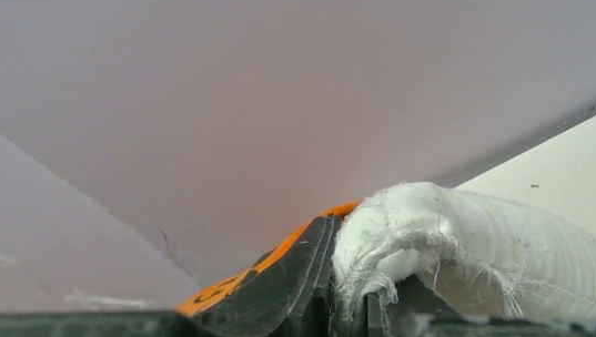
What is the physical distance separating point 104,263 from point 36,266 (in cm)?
10.0

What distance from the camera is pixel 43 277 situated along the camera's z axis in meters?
0.616

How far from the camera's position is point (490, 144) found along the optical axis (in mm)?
691

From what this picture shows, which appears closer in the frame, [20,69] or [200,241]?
[20,69]

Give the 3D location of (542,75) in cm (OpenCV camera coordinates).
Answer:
(33.5, -12.8, 62.1)

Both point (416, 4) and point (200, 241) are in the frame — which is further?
point (200, 241)

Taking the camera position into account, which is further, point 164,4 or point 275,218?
point 275,218

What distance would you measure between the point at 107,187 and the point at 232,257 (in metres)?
0.224

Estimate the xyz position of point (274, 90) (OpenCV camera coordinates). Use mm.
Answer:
(-27, -100, 629)

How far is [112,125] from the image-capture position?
0.659 m

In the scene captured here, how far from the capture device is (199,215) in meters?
0.761

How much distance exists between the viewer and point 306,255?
0.359ft

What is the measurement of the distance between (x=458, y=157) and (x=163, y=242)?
0.480 meters

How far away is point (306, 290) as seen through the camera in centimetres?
8.8

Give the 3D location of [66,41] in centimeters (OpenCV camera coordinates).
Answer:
(-25.8, -14.3, 58.6)

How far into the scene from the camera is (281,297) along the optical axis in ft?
0.281

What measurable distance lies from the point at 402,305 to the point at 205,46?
0.553 metres

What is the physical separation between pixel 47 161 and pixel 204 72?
0.838 feet

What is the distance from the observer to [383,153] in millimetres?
696

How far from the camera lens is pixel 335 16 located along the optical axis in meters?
0.568

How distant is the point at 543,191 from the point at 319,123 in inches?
12.68
